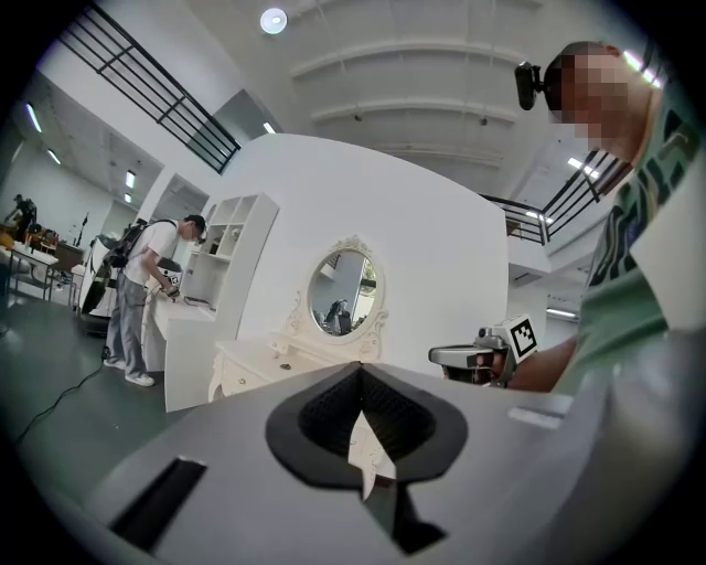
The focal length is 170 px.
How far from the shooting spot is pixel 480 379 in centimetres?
23.2

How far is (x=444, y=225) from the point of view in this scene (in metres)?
0.965

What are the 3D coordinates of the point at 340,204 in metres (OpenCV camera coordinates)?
(-0.102, -0.594, 1.236)

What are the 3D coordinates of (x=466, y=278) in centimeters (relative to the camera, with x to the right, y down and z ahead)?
(64.9, -1.1, 85.5)

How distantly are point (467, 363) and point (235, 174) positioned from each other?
129.16 inches

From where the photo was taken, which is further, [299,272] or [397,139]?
[397,139]

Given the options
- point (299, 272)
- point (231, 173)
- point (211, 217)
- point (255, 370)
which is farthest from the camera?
point (231, 173)

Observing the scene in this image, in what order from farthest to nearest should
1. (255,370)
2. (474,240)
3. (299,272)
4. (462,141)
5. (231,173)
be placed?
(462,141) → (231,173) → (299,272) → (474,240) → (255,370)

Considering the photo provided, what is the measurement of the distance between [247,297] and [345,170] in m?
1.409

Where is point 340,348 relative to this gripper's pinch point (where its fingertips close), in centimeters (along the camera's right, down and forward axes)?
(-8.6, 35.2, 84.5)

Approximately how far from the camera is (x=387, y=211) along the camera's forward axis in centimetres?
110.2

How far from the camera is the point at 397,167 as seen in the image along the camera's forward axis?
1187 mm

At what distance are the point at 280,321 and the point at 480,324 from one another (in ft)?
4.189

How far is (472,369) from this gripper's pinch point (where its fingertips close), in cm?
23.8

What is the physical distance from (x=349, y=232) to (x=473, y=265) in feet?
2.729

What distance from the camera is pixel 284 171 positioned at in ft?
5.273

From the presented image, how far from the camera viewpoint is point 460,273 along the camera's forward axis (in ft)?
2.858

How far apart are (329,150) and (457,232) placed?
1.504 metres

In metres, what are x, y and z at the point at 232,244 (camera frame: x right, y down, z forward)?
(-1.107, -0.331, 1.313)

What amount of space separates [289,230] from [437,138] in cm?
456.8

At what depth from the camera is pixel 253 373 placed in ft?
2.084

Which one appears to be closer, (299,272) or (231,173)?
(299,272)

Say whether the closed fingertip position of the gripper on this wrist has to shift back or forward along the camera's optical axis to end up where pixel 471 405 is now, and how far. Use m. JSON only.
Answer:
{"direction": "back", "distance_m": 0.057}

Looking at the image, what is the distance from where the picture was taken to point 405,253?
99.4cm

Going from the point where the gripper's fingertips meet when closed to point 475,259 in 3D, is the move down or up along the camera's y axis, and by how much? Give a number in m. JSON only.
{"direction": "up", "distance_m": 0.177}

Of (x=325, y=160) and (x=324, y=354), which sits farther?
(x=325, y=160)

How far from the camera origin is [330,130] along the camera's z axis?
3683 millimetres
